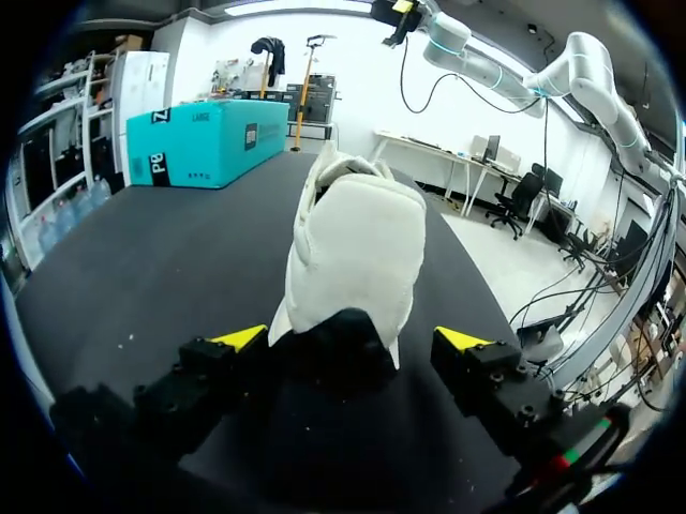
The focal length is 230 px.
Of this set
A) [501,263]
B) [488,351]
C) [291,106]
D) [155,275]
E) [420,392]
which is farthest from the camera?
[291,106]

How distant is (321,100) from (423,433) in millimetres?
2850

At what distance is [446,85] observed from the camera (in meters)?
2.267

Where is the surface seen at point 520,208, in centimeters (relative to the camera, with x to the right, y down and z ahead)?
(226.2, -57.4, 229.1)

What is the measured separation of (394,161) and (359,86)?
119.9 centimetres

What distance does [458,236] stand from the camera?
2174 millimetres

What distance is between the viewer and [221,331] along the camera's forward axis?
0.140 metres

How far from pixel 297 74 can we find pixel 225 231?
2.945 metres

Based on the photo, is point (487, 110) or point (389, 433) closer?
point (389, 433)

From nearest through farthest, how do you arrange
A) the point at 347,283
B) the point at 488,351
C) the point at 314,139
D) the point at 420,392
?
1. the point at 488,351
2. the point at 347,283
3. the point at 420,392
4. the point at 314,139

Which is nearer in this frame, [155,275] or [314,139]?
[155,275]

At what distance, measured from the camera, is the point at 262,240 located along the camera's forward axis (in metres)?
0.242

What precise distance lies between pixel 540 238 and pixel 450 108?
105.67 inches

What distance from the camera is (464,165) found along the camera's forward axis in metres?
2.861

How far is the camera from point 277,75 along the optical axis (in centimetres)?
186.4

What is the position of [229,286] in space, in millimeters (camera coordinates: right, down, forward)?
(-103, 30, 177)

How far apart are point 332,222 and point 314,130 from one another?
10.257ft

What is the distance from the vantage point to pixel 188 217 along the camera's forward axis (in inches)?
9.94

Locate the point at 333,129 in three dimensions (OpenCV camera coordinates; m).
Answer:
(-0.189, -1.652, 2.713)

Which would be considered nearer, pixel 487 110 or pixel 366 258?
pixel 366 258

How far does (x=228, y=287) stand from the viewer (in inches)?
6.95

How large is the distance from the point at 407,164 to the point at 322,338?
3.345 meters

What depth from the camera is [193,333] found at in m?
0.131
